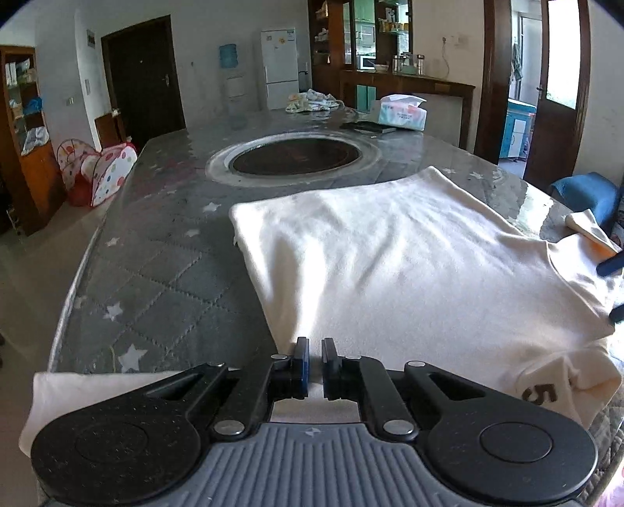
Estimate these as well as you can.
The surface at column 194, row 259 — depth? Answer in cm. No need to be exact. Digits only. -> 26
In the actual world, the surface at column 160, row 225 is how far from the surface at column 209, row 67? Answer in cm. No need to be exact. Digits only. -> 426
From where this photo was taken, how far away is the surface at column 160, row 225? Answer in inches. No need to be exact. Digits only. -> 13
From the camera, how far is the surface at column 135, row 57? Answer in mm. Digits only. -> 2654
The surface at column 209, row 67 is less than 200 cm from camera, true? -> no
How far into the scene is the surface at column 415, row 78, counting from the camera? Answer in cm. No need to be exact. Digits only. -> 147
